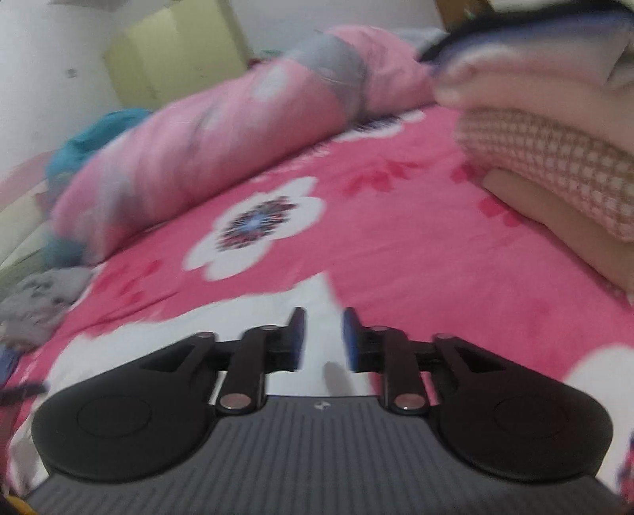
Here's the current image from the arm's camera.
From the look of it, the spot at pixel (396, 228) is 32.0 cm from the camera.
From the camera's viewpoint, the farther of the spot at pixel (157, 365) and the spot at pixel (342, 32) is the spot at pixel (342, 32).
The image puts the spot at pixel (380, 114) at a depth of 70.8 cm.
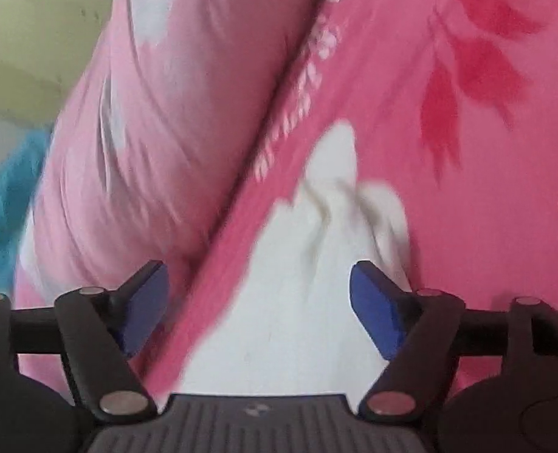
From the look of it, the spot at pixel (542, 176) is 16.0 cm from the camera.
From the camera's viewpoint, the farther of the spot at pixel (454, 13) and the spot at pixel (523, 252) is the spot at pixel (454, 13).
The image puts the spot at pixel (326, 6) at a depth of 42.3 cm.
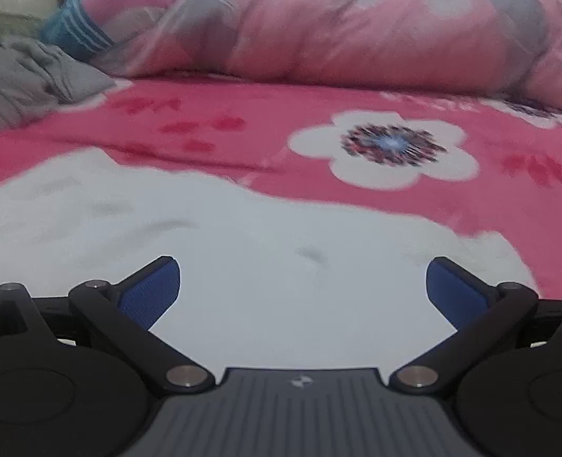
From the look of it, the spot at pixel (245, 23) is 63.6 cm from the camera.
From the camera's viewpoint, the farther of the spot at pixel (496, 258) and the spot at pixel (278, 137) is the spot at pixel (278, 137).
The image puts the spot at pixel (452, 213) at a depth of 37.4 cm.
